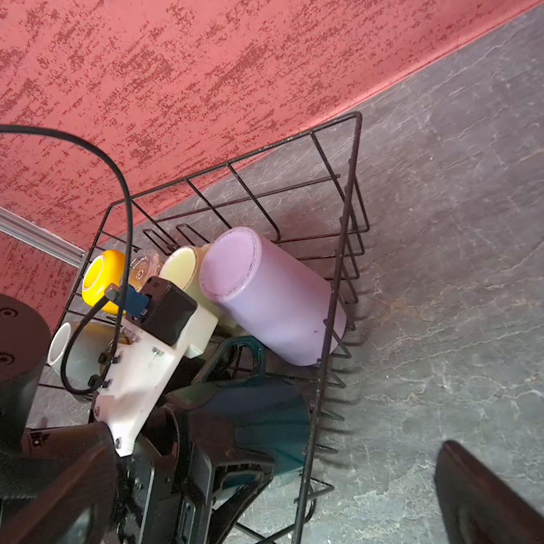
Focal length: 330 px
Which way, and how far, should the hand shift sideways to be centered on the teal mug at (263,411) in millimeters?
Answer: left 6mm
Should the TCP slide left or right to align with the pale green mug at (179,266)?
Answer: left
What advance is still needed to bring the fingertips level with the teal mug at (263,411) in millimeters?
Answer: 106mm
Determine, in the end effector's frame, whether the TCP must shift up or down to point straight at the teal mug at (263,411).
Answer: down
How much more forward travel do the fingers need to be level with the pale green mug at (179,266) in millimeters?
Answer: 235mm
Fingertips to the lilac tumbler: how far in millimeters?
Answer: 152mm
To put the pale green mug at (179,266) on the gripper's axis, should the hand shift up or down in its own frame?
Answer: down
